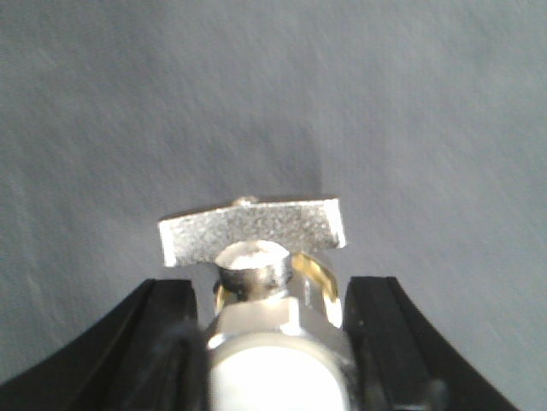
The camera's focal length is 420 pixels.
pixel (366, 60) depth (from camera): 17.8 cm
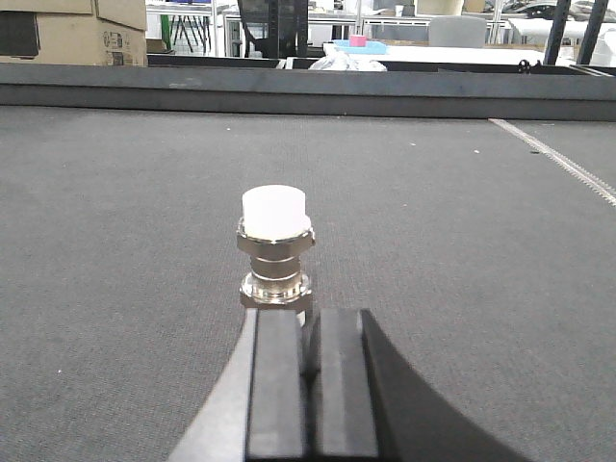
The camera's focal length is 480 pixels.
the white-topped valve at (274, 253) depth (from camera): 28.8 cm
